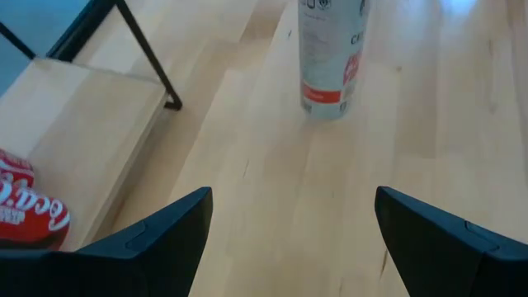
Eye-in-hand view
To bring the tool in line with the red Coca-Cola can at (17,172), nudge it left.
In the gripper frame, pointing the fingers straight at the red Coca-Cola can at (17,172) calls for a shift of 25 cm to the left and 5 cm down.
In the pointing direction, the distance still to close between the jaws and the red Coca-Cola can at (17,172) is 13 cm.
